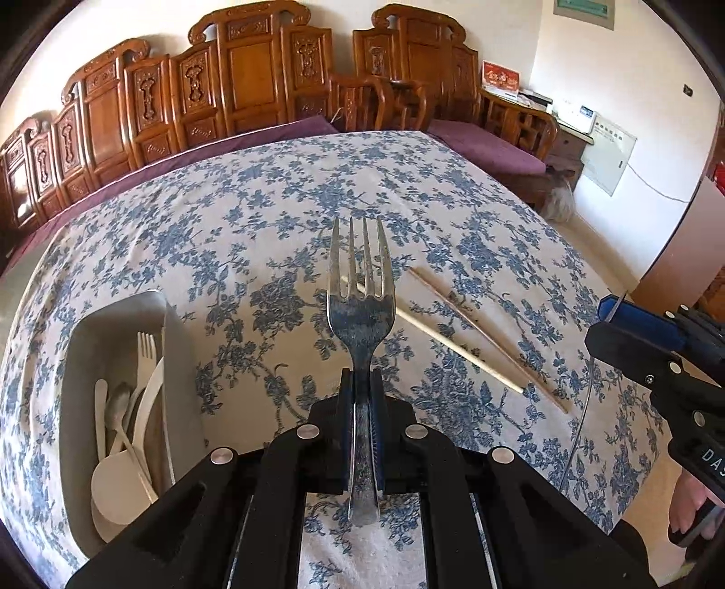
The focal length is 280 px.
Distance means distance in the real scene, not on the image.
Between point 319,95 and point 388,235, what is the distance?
3.498ft

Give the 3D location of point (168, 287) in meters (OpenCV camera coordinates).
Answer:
(-0.213, -0.023, 0.253)

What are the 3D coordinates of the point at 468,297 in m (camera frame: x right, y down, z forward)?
(0.106, -0.010, 0.263)

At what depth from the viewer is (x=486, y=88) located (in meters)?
1.086

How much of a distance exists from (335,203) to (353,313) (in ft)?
0.926

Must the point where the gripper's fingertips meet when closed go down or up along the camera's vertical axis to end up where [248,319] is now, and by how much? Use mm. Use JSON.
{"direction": "up", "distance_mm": 25}

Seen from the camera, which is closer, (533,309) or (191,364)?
(191,364)

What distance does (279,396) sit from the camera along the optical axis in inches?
7.63

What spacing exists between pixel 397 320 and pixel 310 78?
3.955ft

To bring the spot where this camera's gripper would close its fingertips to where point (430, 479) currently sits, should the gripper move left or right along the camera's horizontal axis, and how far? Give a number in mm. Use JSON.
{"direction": "right", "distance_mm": 18}

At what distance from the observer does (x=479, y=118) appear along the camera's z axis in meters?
1.155

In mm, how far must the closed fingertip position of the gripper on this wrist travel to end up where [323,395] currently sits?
78

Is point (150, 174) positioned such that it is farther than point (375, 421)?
Yes

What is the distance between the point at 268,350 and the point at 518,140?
4.636 ft

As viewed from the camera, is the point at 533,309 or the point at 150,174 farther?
the point at 150,174

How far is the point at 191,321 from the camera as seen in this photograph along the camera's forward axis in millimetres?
229

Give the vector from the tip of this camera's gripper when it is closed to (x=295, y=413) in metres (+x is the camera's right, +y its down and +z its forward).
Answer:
(-0.048, 0.041, 0.056)

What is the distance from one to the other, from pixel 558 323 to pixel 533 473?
25.6 centimetres

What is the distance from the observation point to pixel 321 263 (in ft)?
0.920

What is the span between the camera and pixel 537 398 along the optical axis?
0.198 meters

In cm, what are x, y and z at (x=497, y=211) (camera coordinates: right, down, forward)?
(21.0, -15.0, 37.7)

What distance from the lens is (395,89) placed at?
688mm

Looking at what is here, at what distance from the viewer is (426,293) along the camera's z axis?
26.3 cm

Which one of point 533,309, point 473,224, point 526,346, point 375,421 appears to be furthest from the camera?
point 473,224

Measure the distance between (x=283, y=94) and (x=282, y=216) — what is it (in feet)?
3.234

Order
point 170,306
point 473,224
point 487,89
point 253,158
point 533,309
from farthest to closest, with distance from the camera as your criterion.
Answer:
1. point 487,89
2. point 253,158
3. point 473,224
4. point 533,309
5. point 170,306

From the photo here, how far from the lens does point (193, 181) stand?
409mm
